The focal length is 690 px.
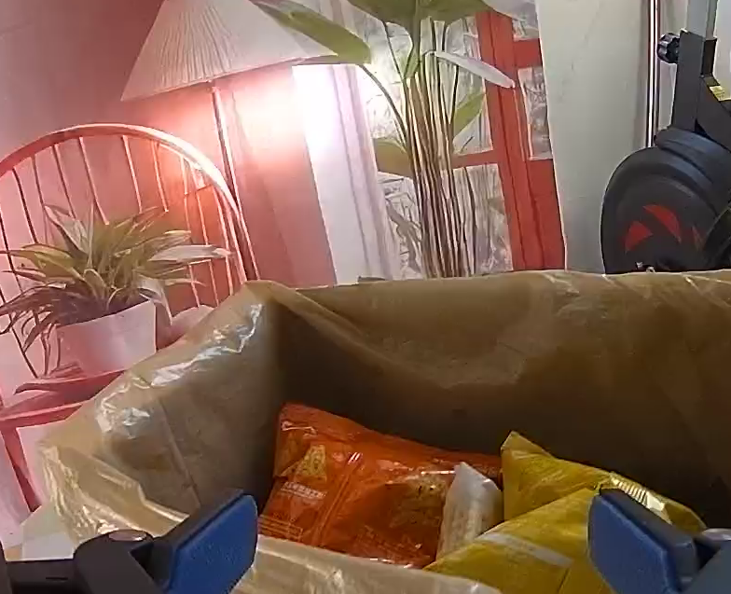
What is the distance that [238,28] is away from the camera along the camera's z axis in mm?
823

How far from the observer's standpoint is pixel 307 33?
857 mm

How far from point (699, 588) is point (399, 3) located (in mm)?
925

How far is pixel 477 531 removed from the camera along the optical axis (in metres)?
0.271

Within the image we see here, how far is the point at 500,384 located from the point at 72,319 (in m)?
0.699

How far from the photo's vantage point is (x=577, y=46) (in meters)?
1.331

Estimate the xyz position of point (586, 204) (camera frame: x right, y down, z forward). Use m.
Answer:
(0.473, -0.202, 1.440)

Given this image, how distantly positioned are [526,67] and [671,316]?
770 mm

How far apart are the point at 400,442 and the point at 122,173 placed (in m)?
0.635

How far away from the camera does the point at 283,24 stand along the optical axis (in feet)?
2.761

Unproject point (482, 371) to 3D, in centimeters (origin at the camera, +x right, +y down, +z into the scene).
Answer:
(5.9, 3.8, 34.8)

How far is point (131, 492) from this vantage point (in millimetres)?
224

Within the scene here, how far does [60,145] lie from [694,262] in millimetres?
1013

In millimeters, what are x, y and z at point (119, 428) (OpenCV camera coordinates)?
(-109, 57, 290)

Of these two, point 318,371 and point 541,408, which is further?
point 318,371

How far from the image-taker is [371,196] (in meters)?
0.969

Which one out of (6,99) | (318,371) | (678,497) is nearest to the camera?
(678,497)

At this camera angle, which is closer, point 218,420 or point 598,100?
point 218,420

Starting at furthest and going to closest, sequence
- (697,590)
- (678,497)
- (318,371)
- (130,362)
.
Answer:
1. (130,362)
2. (318,371)
3. (678,497)
4. (697,590)

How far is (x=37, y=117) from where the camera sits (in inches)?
30.40

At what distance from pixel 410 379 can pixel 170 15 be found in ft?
2.077

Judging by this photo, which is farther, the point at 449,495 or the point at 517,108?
the point at 517,108

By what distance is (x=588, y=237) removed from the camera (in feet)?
4.783
